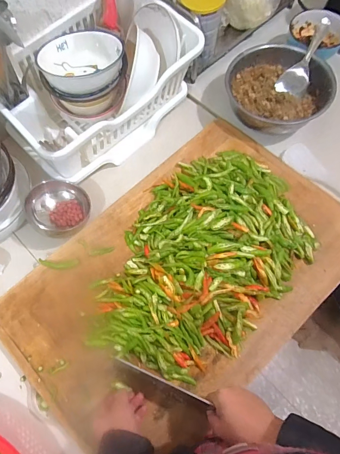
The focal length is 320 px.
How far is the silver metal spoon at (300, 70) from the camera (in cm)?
77.0
